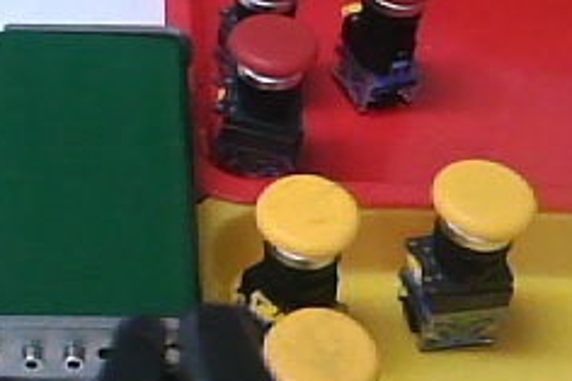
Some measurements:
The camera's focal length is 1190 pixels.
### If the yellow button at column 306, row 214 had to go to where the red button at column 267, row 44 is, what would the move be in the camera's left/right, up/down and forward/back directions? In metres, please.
left by 0.008 m, then up by 0.063 m, then forward by 0.069 m

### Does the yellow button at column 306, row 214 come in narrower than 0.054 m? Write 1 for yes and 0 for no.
1

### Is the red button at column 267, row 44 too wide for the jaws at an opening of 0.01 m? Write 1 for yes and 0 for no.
1

